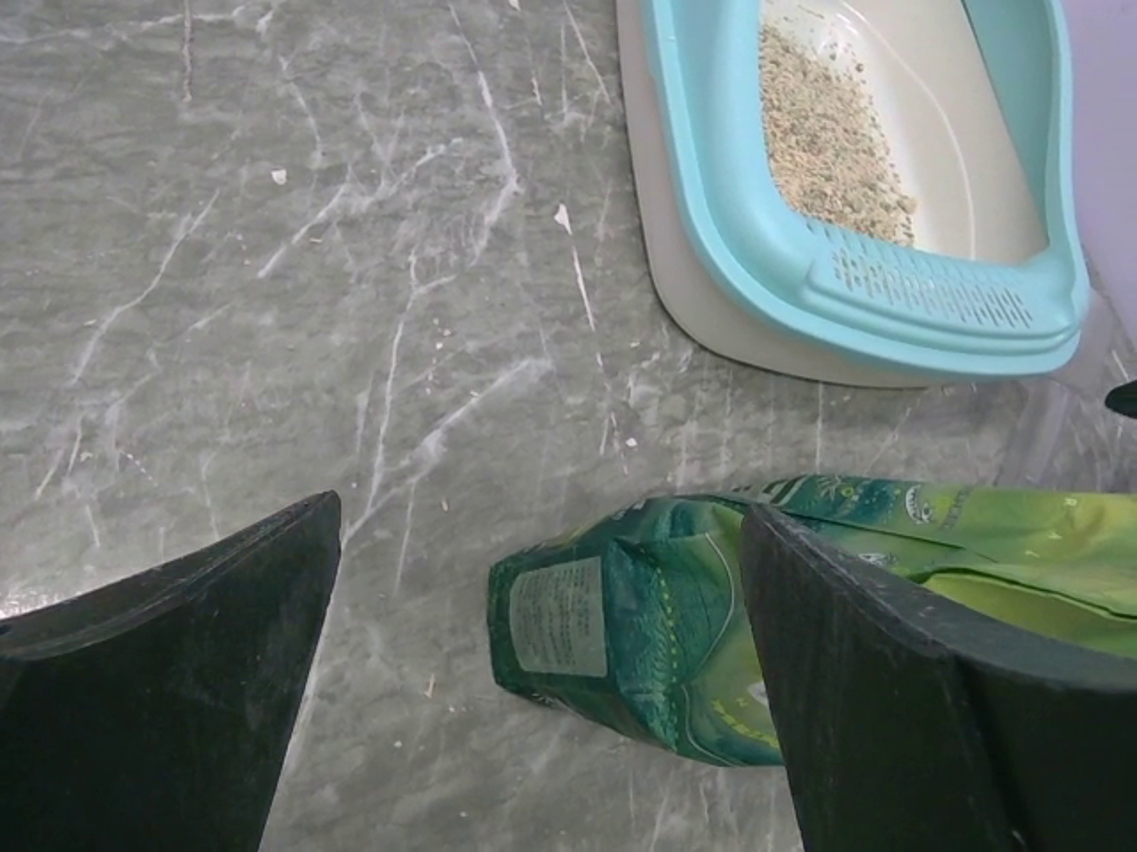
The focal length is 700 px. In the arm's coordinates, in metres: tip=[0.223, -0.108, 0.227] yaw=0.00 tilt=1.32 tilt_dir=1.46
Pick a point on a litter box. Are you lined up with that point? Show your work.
Litter box: at (784, 291)
Spot straight below the gripper: (382, 635)
Gap right in the picture ≈ 0.177 m
Gap up in the picture ≈ 0.178 m
Picture right, in the arm's axes = (cos(yaw), sin(yaw)) = (cos(0.00), sin(0.00)) = (1.000, 0.000)
Picture up, in the arm's axes = (-sin(yaw), cos(yaw)) = (0.000, 1.000)
Move = gap right * picture right + gap up * picture up = 0.177 * (1.000, 0.000) + 0.178 * (0.000, 1.000) = (0.177, 0.178) m
New position = tip + move = (0.223, -0.108) + (0.177, 0.178) = (0.400, 0.070) m
Distance to move = sqrt(0.177^2 + 0.178^2) = 0.251 m
Lined up (within 0.02 m)? 0.251 >= 0.02, so no
